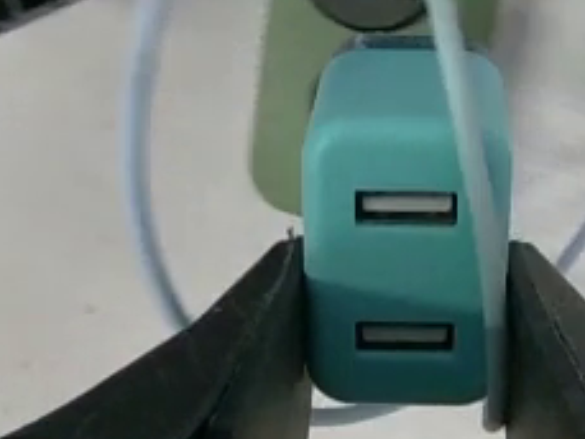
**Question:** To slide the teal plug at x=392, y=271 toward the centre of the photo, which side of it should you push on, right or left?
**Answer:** Right

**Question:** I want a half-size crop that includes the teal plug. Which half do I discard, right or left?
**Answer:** Left

